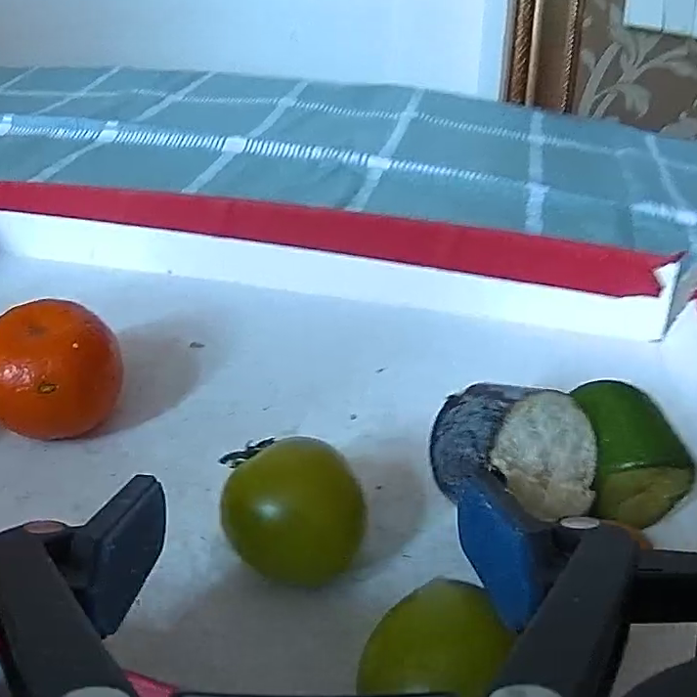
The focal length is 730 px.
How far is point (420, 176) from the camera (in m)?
0.397
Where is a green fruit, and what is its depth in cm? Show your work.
Pixel: (295, 513)
Opposite edges: (293, 437), (293, 585)
Apparent size = 585 - 437 = 148 px
Real size ≈ 3.5 cm
Depth = focal length · real size / apparent size = 730 · 3.5 / 148 = 17.3 cm
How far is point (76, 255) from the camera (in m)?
0.299
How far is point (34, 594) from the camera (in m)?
0.074
